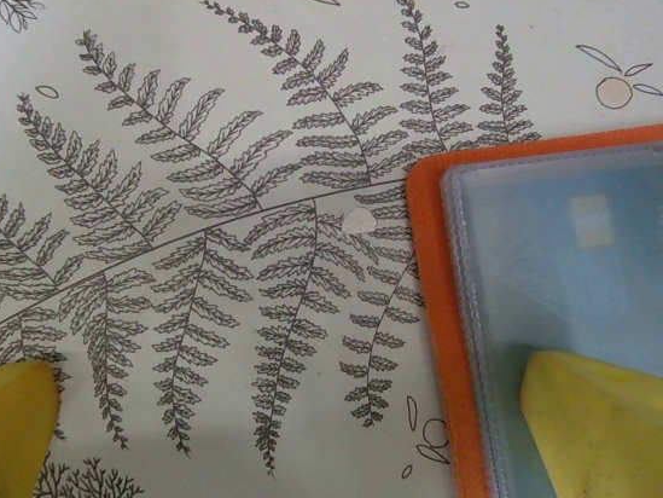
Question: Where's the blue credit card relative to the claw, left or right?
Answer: Right

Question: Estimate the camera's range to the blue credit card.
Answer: 9.9 cm

